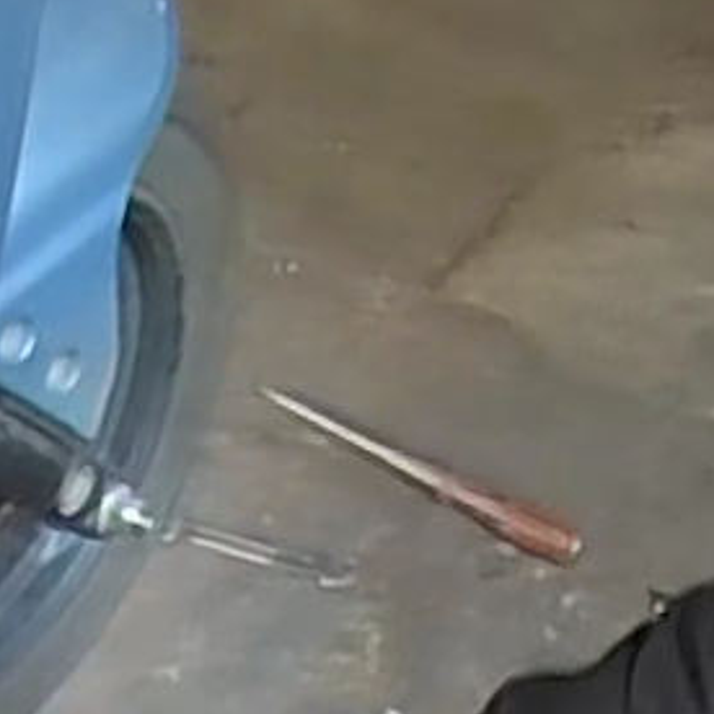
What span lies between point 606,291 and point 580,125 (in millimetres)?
200

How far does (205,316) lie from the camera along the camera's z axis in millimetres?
906

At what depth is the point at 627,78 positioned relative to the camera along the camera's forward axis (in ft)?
4.763

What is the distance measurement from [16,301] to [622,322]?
2.387 ft

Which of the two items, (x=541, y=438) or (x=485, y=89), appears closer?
(x=541, y=438)

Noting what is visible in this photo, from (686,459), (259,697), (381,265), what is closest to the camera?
(259,697)

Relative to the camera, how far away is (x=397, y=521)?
1.144m

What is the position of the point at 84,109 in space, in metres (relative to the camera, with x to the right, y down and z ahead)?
(-0.099, -0.090, 0.623)

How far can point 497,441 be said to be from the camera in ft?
3.896

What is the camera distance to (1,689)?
0.857 metres

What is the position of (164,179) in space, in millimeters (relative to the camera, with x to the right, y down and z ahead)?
(-91, -84, 809)

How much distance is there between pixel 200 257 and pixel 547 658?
0.364 m

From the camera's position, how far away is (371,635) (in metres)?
1.085

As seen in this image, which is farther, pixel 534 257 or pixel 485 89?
pixel 485 89

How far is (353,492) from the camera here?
3.823 ft

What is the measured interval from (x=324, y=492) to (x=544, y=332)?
0.217 meters

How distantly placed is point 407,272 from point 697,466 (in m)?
0.280

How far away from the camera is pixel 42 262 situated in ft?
2.017

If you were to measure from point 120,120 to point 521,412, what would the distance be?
607 millimetres

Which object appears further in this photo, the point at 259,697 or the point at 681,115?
the point at 681,115

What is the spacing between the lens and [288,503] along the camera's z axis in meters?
1.156

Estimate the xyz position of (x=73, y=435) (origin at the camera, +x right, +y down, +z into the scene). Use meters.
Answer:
(-0.113, 0.031, 0.694)

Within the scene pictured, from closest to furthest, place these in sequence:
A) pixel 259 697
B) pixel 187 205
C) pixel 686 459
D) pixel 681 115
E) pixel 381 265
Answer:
pixel 187 205, pixel 259 697, pixel 686 459, pixel 381 265, pixel 681 115
